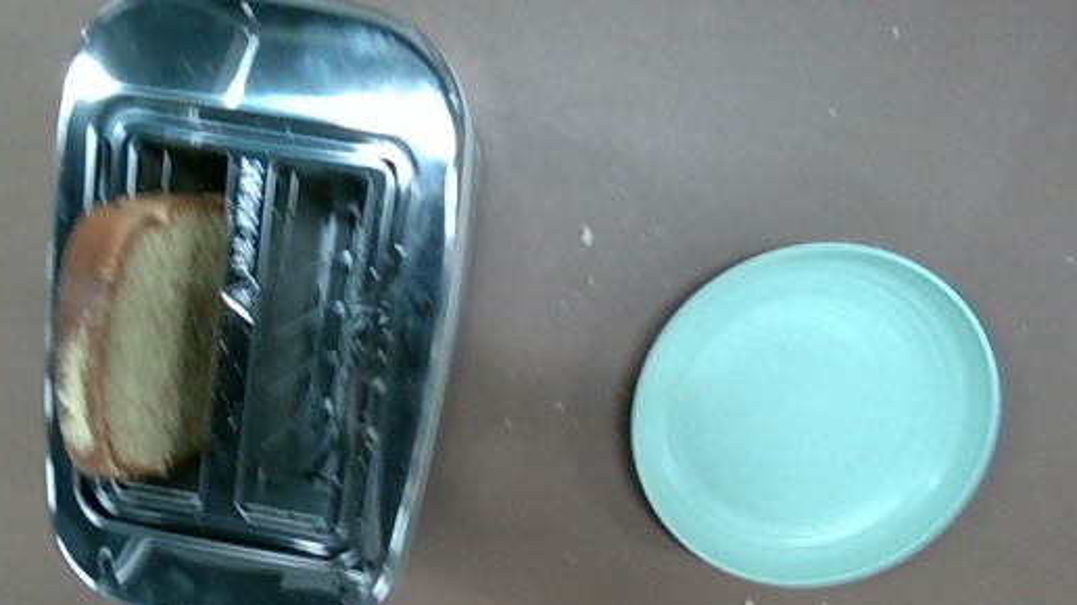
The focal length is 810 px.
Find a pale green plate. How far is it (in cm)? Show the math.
Position in the image: (817, 397)
Opposite edges: (633, 415), (998, 415)
Size in pixels = 998 − 633 = 365 px
True size ≈ 19.7 cm
Depth = focal length × true size ÷ size in pixels = 810 × 19.7 ÷ 365 = 43.7 cm
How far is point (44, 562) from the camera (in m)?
0.544
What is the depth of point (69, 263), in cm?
26.3
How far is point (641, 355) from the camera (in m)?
0.475
